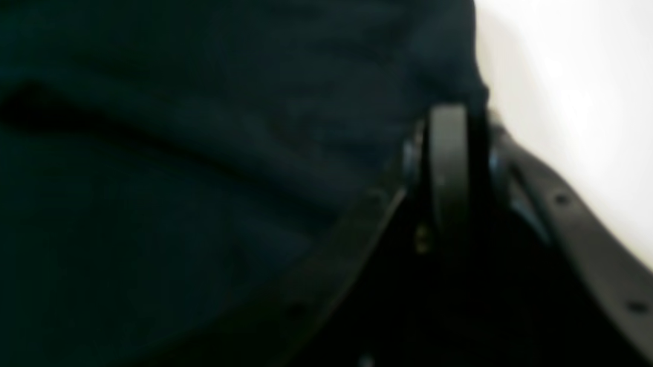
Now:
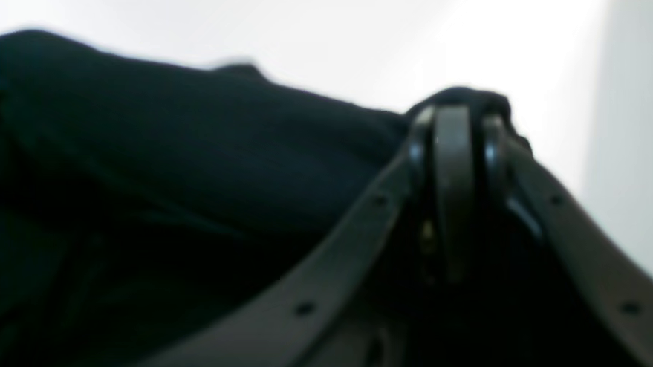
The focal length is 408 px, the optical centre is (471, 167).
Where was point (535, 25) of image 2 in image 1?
out of view
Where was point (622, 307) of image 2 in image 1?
on the gripper
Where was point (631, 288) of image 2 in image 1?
on the gripper
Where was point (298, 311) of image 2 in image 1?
on the gripper
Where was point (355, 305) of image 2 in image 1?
on the gripper
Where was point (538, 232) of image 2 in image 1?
on the gripper
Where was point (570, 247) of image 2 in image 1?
on the gripper
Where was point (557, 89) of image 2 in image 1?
out of view
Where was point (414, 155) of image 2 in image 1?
on the gripper
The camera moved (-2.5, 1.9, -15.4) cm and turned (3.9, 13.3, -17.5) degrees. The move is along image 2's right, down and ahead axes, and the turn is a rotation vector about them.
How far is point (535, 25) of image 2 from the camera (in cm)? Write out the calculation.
Same point in image 1: out of view, so can't triangulate
Depth by eye ≈ 34.3 cm
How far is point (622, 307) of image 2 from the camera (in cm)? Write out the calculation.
Same point in image 1: it moves with the camera, so can't triangulate
Depth by eye ≈ 5.7 cm
